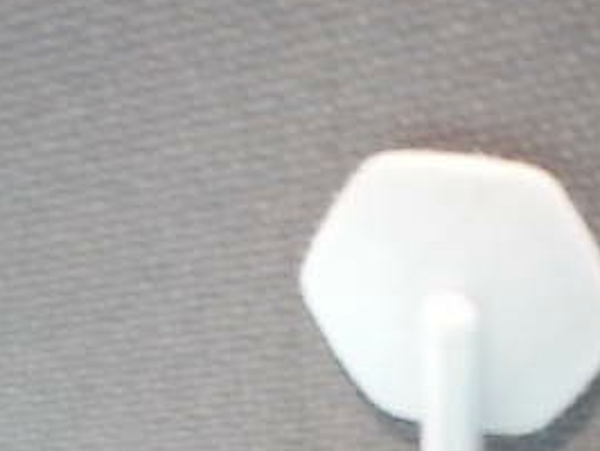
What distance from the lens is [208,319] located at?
11.6 cm

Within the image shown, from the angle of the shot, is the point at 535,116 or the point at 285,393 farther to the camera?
the point at 285,393

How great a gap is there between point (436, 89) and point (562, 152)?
0.51 inches

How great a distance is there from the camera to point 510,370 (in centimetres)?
10.1

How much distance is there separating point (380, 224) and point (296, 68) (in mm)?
16

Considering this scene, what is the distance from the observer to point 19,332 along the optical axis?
0.127m

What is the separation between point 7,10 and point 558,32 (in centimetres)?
5.4

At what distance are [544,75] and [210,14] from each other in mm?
32

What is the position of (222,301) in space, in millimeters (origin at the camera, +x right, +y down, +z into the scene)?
(-8, 8, 114)

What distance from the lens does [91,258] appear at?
11.8cm

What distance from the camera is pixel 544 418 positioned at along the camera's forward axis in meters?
0.102

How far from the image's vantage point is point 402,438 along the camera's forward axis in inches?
4.46

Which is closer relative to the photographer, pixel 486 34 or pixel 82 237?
pixel 486 34

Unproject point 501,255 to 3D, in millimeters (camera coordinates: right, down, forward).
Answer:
(19, 3, 96)

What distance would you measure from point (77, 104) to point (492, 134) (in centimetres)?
4.3

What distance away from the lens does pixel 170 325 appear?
4.66 inches

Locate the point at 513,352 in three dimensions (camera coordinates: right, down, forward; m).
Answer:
(0.021, 0.013, 0.100)

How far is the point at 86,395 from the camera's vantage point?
12.8 cm

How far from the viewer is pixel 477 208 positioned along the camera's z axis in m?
0.095

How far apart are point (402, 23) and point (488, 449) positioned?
0.047m

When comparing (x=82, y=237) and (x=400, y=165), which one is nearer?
(x=400, y=165)
